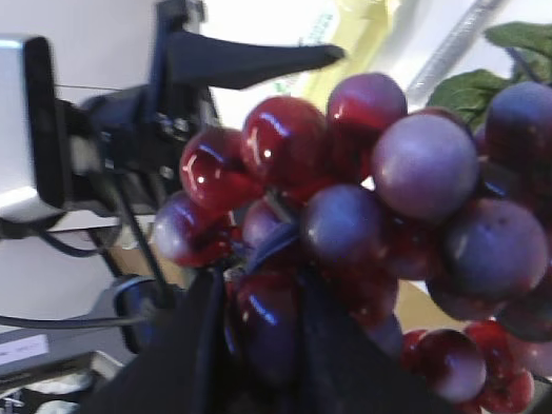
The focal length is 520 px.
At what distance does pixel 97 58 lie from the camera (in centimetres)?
100.6

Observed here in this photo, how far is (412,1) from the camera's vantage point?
17.23 inches

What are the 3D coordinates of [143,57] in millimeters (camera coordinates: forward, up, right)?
(1054, 312, -276)

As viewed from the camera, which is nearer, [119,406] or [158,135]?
[119,406]

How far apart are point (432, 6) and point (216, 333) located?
15.78 inches

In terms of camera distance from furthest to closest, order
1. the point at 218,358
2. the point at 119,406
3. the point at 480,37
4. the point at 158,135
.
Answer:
the point at 480,37 → the point at 158,135 → the point at 218,358 → the point at 119,406

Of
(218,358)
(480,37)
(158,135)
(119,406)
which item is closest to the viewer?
(119,406)

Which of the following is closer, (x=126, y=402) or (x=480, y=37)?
(x=126, y=402)

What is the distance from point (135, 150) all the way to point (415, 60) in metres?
0.283

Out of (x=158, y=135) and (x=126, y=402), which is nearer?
(x=126, y=402)

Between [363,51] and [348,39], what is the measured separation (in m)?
0.025

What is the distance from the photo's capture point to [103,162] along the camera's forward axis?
260 mm

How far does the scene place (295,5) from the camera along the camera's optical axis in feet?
1.871

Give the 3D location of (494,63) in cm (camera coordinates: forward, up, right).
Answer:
(38.3, 10.6, 16.1)

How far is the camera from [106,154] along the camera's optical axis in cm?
26.0

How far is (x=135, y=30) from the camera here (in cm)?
100.4

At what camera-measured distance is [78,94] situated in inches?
40.70

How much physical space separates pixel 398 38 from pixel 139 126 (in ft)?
0.946

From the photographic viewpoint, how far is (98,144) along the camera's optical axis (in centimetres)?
25.9

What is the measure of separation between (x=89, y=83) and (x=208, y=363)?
105.8cm

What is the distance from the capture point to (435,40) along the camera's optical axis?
0.421 meters

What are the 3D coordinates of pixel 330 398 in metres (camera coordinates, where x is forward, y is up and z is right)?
(0.072, -0.026, 0.007)

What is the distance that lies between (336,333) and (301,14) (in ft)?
1.735
